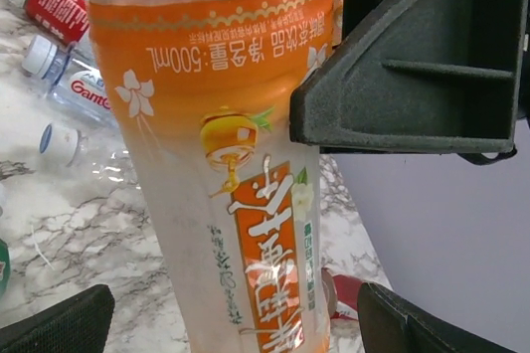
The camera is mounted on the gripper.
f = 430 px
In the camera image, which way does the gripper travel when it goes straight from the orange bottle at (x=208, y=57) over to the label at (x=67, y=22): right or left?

left

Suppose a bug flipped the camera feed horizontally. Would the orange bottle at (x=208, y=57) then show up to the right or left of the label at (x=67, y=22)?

left

